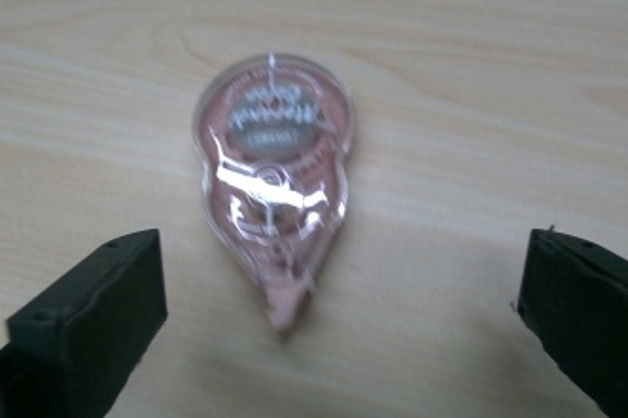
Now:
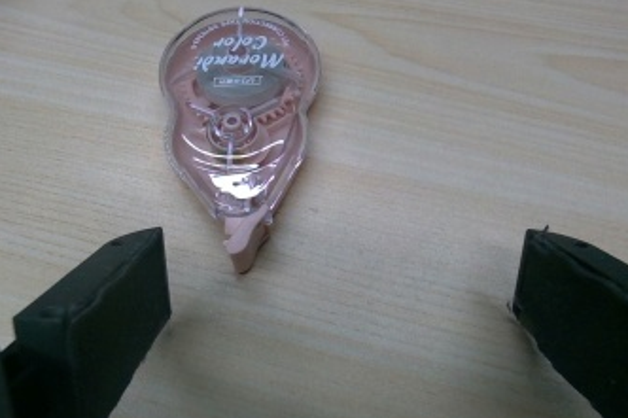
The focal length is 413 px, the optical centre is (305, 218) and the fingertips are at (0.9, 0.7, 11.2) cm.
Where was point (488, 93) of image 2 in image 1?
[527, 133]
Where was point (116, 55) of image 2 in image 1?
[148, 102]
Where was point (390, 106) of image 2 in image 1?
[427, 151]
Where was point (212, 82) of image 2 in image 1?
[247, 136]
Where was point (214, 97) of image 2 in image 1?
[249, 150]
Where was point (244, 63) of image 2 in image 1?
[279, 117]
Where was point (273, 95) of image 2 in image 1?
[308, 145]
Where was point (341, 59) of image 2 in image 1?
[374, 100]
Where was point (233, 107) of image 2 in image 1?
[269, 163]
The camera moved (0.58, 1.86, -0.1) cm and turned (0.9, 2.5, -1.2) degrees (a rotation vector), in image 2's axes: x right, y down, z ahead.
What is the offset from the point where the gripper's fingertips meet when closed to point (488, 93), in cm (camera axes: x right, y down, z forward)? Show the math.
Same point in image 1: (527, 133)
Lens distortion: small
Without the rotation = (527, 133) rotated by (-0.9, -2.5, 1.2) degrees = (505, 146)
Disparity in y = 146 - 93 = 53 px
Pixels from centre = 146 - 218 = -72 px
Depth = (focal length × move down - pixels from centre × move ahead) / disparity = (413 × 1.86 - (-72) × (-0.1)) / 53 = (768.18 - 7.2) / 53 = 760.98 / 53 = 14.4 cm
Right of the camera = (x - centre x) × depth / focal length = (488 - 305) × 14.4 / 413 = 6.4 cm
Down from the camera = (y - centre y) × depth / focal length = (93 - 218) × 14.4 / 413 = -4.4 cm
From the fingertips = (right, down, depth) - fingertips = (6.4, -4.4, 14.4) - (0.9, 0.7, 11.2) = (5.5, -5.1, 3.2) cm
Between the fingers? no
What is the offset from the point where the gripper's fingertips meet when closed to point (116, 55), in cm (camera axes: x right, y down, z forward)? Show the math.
Same point in image 1: (148, 102)
Lens distortion: small
Without the rotation = (148, 102) rotated by (-0.9, -2.5, 1.2) degrees = (130, 104)
Disparity in y = 104 - 55 = 49 px
Pixels from centre = 104 - 218 = -114 px
Depth = (focal length × move down - pixels from centre × move ahead) / disparity = (413 × 1.86 - (-114) × (-0.1)) / 49 = (768.18 - 11.4) / 49 = 756.78 / 49 = 15.4 cm
Right of the camera = (x - centre x) × depth / focal length = (116 - 305) × 15.4 / 413 = -7.0 cm
Down from the camera = (y - centre y) × depth / focal length = (55 - 218) × 15.4 / 413 = -6.1 cm
From the fingertips = (right, down, depth) - fingertips = (-7.0, -6.1, 15.4) - (0.9, 0.7, 11.2) = (-7.9, -6.8, 4.2) cm
Between the fingers? no
